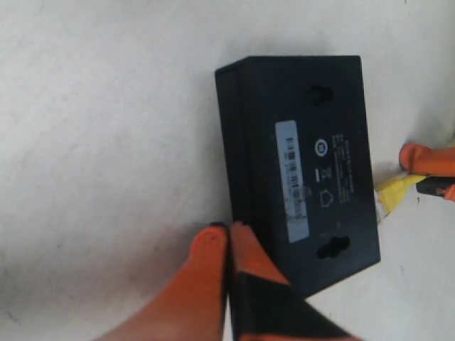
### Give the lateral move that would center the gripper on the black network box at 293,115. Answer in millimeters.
21 mm right

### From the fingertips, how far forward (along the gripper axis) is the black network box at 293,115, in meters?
about 0.012 m

